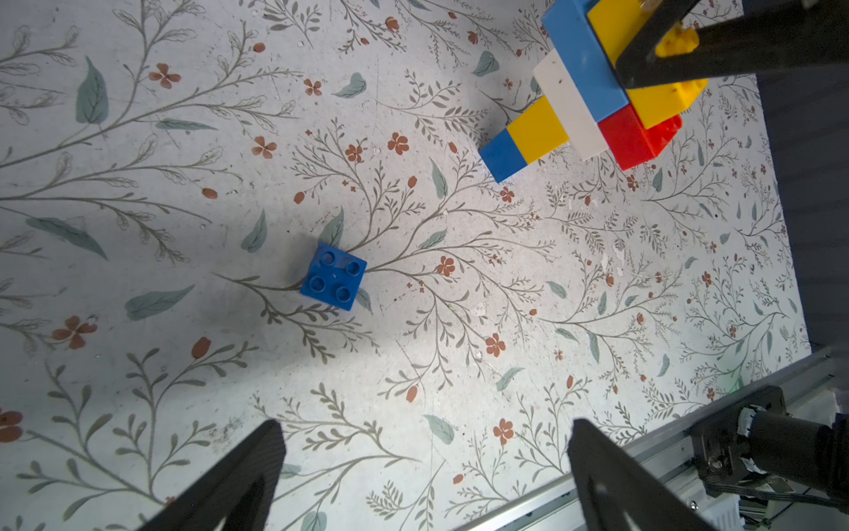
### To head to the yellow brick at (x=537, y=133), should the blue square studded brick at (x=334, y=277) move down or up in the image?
up

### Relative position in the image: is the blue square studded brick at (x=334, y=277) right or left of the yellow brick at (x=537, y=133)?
left

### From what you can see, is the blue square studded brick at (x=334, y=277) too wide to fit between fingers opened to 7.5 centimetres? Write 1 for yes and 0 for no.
0

